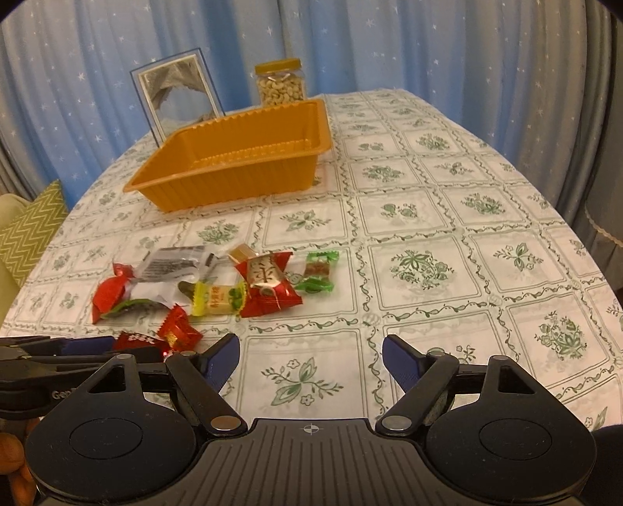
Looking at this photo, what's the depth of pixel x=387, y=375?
17.3cm
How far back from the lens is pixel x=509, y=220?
25.4cm
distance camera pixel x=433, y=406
6.2cm
